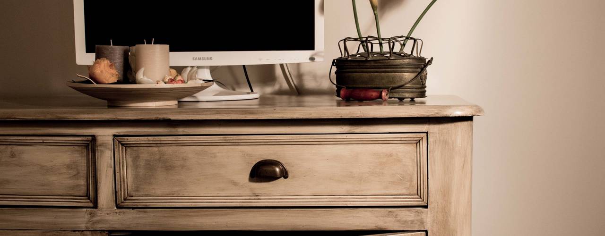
the depth at the metal pot? Report lengths in meters.
Answer: 1.49
Between the spot at column 215, row 13 and the shallow wooden dish, which is nearer the lens?
Answer: shallow wooden dish
How far away from the viewer does the white monitor stand sit? Report lengths in meters.
Answer: 1.69
